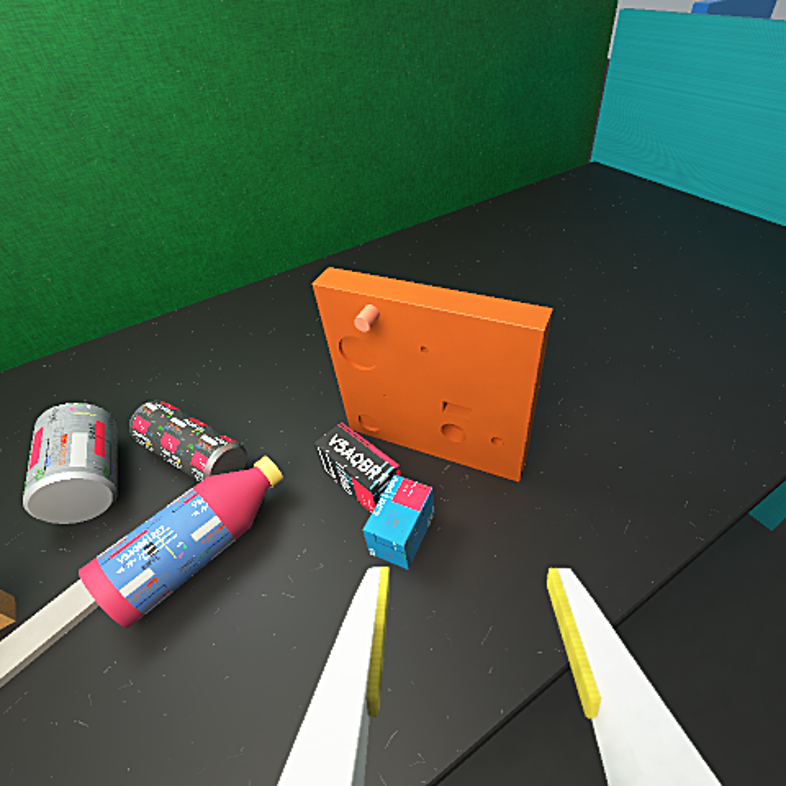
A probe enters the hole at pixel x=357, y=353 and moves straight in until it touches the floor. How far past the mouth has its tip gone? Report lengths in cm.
0.5cm.

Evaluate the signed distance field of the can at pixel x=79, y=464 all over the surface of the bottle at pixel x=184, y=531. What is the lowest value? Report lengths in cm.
7.3cm.

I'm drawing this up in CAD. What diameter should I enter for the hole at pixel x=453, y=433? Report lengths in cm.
2.7cm.

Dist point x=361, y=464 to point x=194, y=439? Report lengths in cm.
18.1cm.

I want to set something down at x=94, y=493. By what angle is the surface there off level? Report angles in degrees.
90°.

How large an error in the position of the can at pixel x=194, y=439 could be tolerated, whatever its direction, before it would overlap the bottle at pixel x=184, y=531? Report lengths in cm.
0.6cm.

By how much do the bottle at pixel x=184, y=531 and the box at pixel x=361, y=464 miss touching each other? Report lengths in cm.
4.0cm.

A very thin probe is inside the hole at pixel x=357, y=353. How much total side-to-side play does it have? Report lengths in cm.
4.1cm.

